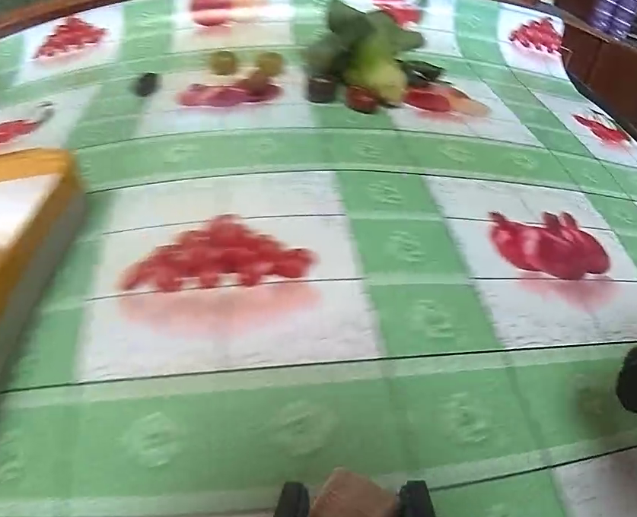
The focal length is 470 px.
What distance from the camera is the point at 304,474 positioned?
0.504 feet

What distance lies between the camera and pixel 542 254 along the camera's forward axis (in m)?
0.255

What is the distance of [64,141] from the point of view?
0.322 m

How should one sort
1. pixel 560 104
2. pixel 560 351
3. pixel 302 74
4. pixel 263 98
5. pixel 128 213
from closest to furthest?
pixel 560 351 → pixel 128 213 → pixel 263 98 → pixel 302 74 → pixel 560 104

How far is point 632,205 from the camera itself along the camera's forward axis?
0.321 meters

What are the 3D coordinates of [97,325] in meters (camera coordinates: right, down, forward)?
(-0.101, 0.026, 0.197)

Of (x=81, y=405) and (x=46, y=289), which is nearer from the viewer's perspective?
(x=81, y=405)

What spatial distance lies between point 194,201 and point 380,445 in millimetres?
173

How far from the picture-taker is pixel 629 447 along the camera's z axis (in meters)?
0.165

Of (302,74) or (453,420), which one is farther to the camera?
(302,74)

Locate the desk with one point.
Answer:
(433, 383)

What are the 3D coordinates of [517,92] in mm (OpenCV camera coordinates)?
(206, -192, 456)

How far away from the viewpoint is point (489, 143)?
0.349 metres

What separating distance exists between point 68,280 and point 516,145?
33.4 centimetres

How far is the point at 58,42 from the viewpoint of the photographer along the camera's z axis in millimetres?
461

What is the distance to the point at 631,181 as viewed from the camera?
0.353 meters

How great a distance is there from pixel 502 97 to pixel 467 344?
33.5 centimetres

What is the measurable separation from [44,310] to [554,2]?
1.705m
